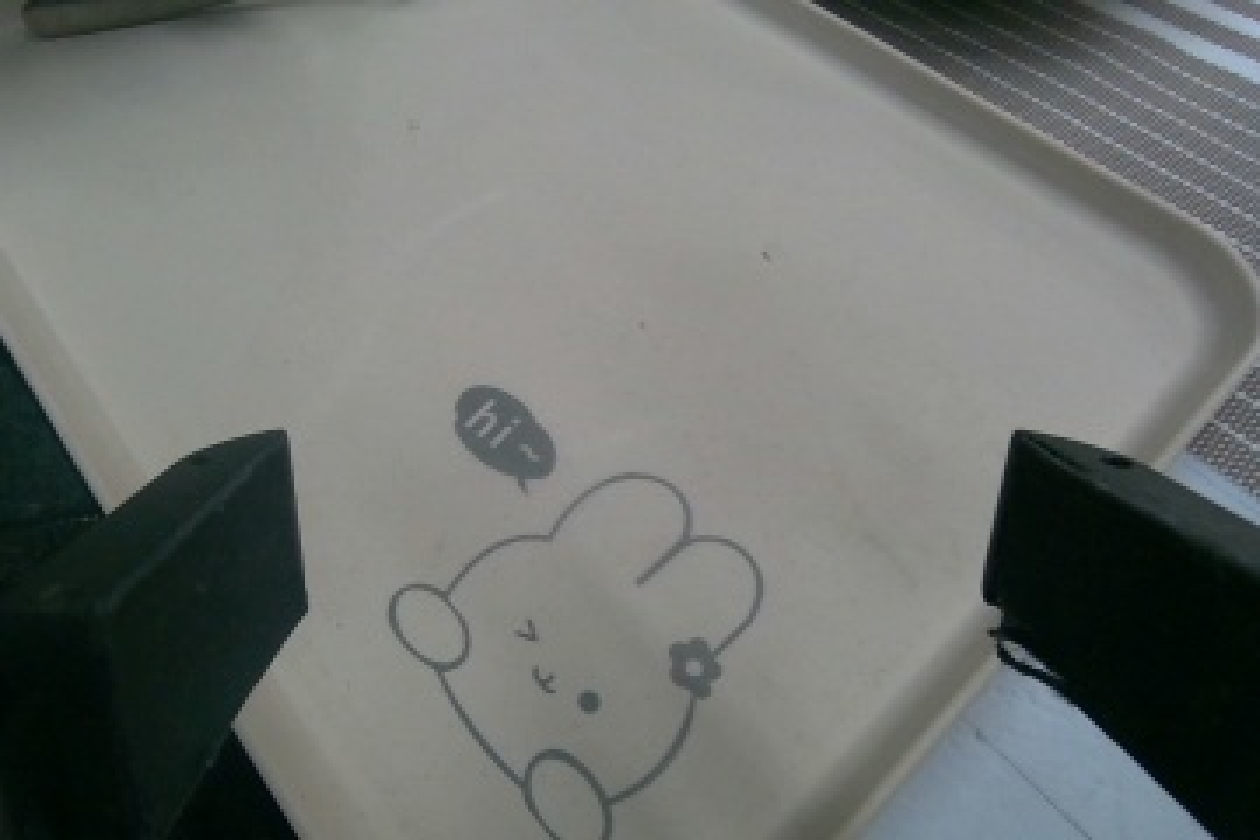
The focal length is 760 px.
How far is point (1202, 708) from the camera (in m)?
0.069
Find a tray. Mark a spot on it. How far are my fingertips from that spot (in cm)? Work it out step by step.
Where the fingertips would meet: at (632, 463), depth ~ 11.2 cm
Tray: at (649, 285), depth ~ 21.7 cm
Ahead = object depth - fingertip depth = 21.7 - 11.2 = 10.5 cm
Right of the fingertips ~ 1.3 cm
Down from the fingertips ~ -4.5 cm
Total distance = sqrt(ahead**2 + right**2 + down**2) = sqrt(10.5**2 + 1.3**2 + (-4.5)**2) = 11.5 cm
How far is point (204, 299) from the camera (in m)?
0.218
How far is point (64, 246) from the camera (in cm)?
22.9
